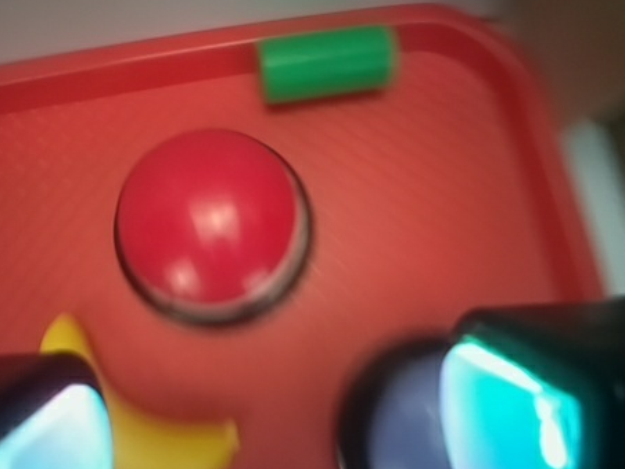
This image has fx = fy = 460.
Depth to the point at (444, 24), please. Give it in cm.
roughly 22.3 cm
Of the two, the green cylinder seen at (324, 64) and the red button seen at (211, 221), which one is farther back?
the green cylinder
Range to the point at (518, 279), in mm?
roughly 220 mm
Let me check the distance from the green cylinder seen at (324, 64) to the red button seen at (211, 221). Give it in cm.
roughly 8.8 cm
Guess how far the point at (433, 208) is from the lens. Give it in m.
roughly 0.220 m
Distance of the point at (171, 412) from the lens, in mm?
roughly 192 mm
